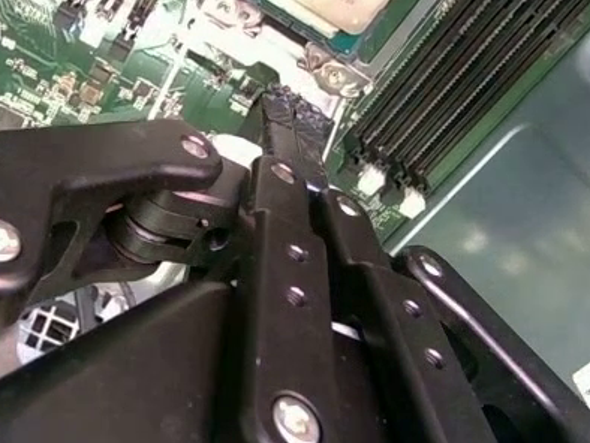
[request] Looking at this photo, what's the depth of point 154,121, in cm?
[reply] About 11.2 cm
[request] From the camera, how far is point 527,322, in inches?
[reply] About 7.3 in
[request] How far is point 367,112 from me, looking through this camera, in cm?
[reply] About 22.8 cm
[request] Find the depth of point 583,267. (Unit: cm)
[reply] About 17.9 cm
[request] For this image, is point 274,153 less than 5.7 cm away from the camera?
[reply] Nope
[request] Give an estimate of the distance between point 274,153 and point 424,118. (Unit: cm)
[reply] About 11.0 cm
